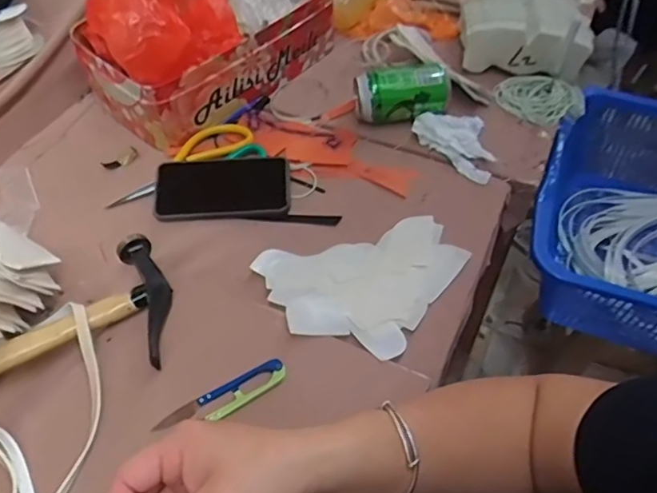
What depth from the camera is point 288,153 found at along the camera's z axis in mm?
717

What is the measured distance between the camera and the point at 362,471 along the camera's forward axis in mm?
344

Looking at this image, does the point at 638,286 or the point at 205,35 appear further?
the point at 638,286

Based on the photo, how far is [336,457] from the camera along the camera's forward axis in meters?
0.332

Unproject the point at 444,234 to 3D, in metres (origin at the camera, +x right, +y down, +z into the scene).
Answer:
(0.126, -0.013, 0.632)

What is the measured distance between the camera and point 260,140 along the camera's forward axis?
730 millimetres

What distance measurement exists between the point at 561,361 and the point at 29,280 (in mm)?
1036

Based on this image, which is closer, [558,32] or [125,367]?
[125,367]

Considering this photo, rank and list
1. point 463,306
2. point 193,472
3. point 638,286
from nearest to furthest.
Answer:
point 193,472, point 463,306, point 638,286

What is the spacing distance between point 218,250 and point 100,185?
18.0cm

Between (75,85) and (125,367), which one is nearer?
(125,367)

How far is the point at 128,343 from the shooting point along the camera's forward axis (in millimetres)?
534

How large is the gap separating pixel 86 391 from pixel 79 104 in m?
0.429

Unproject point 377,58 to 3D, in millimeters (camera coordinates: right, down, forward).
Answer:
(67, -258, 801)

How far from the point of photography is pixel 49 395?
1.711 ft

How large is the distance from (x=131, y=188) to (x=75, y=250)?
9.4cm

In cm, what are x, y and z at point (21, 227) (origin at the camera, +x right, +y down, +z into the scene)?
(-34.9, -2.2, 66.1)

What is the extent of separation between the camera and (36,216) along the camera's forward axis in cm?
67.0

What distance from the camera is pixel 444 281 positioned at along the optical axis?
59.2cm

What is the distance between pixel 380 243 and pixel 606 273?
1.315 feet

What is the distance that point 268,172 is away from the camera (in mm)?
682

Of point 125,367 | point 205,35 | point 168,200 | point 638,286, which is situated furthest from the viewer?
point 638,286

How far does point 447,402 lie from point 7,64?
702 mm
